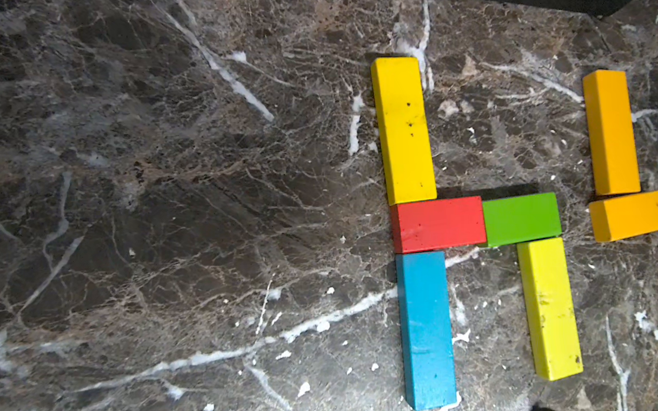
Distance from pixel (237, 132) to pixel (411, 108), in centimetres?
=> 11.0
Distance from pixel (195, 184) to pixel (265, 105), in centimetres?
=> 6.2
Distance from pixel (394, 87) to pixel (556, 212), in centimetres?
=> 14.0
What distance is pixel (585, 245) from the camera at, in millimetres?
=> 257
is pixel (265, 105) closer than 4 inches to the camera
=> no
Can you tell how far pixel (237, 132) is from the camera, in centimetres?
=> 23.3
